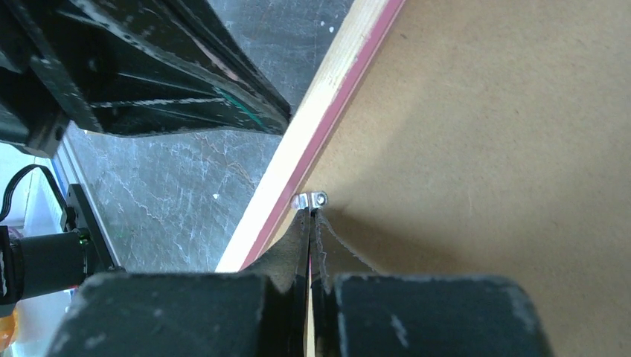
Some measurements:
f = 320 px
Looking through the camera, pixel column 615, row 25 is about 9.0cm away.
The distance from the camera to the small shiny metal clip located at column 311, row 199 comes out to 15.6cm.
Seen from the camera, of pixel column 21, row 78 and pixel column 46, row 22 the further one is pixel column 21, row 78.
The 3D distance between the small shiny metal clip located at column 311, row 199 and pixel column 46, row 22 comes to 11.2cm.
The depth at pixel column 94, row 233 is 36.1cm.
